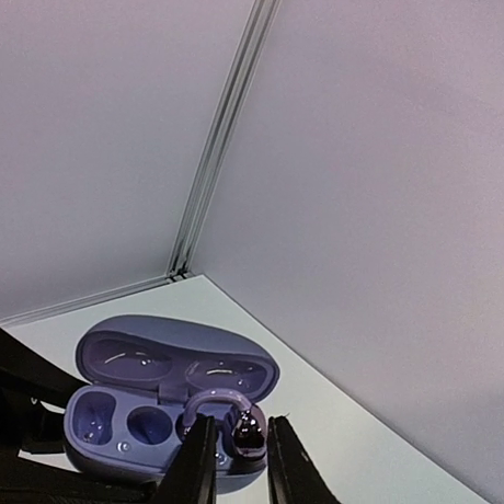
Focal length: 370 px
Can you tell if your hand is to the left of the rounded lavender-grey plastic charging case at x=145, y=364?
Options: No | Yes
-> No
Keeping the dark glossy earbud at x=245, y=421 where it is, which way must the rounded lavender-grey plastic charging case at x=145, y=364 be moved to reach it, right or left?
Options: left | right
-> right
